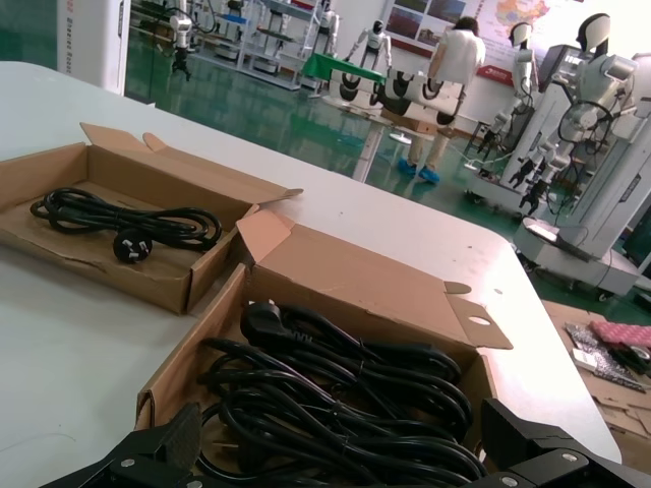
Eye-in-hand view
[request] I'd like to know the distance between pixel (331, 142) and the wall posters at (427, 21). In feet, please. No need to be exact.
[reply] Somewhere around 7 feet.
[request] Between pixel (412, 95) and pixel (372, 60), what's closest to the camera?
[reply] Pixel (412, 95) is in front.
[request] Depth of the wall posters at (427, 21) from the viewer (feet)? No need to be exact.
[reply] Estimated at 15 feet.
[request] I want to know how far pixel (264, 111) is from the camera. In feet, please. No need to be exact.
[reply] 13 feet, roughly.
